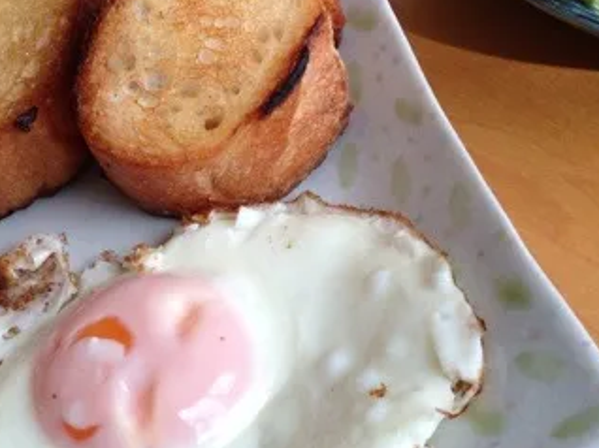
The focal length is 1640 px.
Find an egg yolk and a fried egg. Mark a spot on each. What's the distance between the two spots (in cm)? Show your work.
Egg yolk: pixel (142, 369), depth ≈ 31.3 cm
Fried egg: pixel (194, 381), depth ≈ 31.0 cm
Offset in the image plane ≈ 1.0 cm
Depth offset = 31.3 - 31.0 = 0.3 cm
Total distance = sqrt(offset in the image plane^2 + depth offset^2) = sqrt(1.0^2 + 0.3^2) = 1.0 cm
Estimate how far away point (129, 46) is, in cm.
36.1
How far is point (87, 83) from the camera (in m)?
0.353
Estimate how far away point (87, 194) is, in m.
0.365
